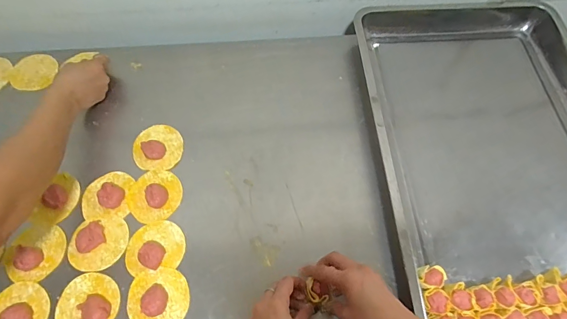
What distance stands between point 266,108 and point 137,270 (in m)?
0.33

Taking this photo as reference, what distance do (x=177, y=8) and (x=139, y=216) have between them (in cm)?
40.3

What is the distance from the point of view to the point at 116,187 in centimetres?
52.8

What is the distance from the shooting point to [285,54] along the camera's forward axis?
645 mm

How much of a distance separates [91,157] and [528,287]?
26.61 inches

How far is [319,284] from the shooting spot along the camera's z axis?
17.32 inches

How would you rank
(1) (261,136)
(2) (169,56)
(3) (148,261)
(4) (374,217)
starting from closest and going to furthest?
1. (3) (148,261)
2. (4) (374,217)
3. (1) (261,136)
4. (2) (169,56)

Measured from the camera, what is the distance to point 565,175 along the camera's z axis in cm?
55.7

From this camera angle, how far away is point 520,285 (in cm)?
45.0

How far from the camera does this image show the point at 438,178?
55.3 cm

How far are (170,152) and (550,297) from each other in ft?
1.90

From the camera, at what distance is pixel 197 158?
56.3cm

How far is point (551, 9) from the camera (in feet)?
2.15

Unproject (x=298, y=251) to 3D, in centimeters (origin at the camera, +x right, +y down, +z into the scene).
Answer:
(2.2, 13.3, 49.5)

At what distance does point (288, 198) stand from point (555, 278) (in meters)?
0.38

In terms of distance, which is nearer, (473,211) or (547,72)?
(473,211)

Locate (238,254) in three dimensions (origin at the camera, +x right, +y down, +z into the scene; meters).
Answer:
(-0.065, 0.138, 0.495)

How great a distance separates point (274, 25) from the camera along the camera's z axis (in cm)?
69.9

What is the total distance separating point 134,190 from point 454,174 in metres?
0.52

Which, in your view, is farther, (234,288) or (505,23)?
(505,23)

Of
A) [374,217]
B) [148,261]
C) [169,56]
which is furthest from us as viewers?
[169,56]

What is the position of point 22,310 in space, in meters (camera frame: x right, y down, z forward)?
(-0.346, 0.200, 0.452)

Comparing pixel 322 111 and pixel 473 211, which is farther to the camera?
pixel 322 111
